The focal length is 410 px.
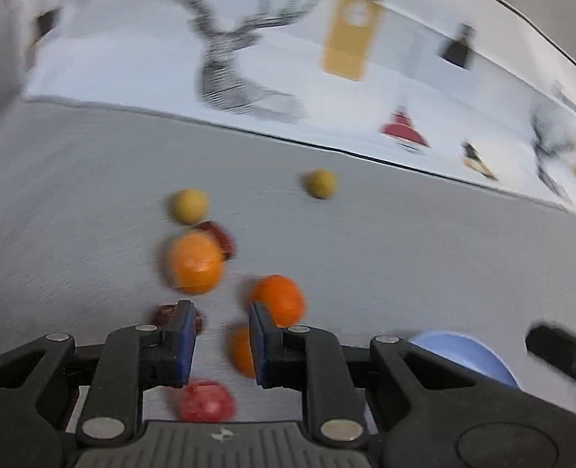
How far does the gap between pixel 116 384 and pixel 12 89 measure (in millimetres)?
327

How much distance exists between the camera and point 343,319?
317 mm

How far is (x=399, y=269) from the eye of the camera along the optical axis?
0.38 meters

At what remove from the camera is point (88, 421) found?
0.06 metres

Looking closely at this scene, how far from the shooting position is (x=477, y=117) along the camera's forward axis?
580 mm

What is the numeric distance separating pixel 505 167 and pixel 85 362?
679mm

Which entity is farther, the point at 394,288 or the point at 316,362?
the point at 394,288

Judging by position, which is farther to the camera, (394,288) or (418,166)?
(418,166)

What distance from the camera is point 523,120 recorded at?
1.978ft

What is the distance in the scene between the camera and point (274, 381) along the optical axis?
10.2 cm

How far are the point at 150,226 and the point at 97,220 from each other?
1.58 inches

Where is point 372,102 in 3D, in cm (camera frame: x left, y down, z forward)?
(-11.5, -17.1, 50.7)

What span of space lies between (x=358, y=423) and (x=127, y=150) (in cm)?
31.4

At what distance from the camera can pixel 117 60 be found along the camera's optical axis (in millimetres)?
375

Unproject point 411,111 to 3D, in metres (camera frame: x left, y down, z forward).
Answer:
(-0.177, -0.167, 0.533)

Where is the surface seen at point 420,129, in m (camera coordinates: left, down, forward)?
(-0.191, -0.143, 0.538)

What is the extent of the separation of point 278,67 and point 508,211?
38.2cm

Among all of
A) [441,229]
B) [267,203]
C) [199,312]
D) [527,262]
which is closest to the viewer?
[199,312]

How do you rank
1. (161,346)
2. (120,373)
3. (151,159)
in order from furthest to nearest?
(151,159) > (161,346) > (120,373)

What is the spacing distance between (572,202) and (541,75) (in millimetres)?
288

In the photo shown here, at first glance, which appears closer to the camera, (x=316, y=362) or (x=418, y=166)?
(x=316, y=362)

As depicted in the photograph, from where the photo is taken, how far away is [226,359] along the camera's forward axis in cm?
25.8

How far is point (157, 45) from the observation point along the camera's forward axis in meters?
0.40
